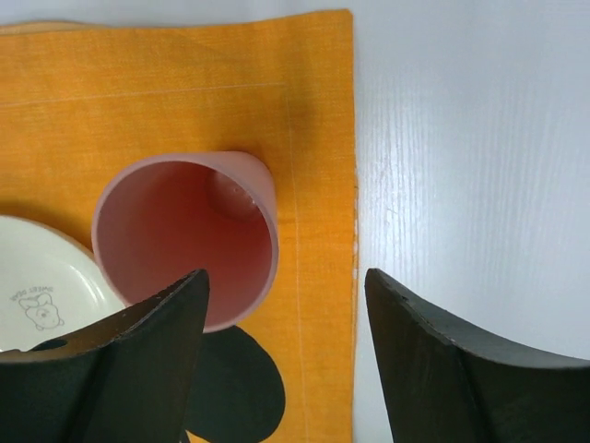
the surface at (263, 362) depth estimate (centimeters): 33.9
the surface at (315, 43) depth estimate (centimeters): 24.6
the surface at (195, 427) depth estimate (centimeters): 37.2
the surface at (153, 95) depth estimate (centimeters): 26.2
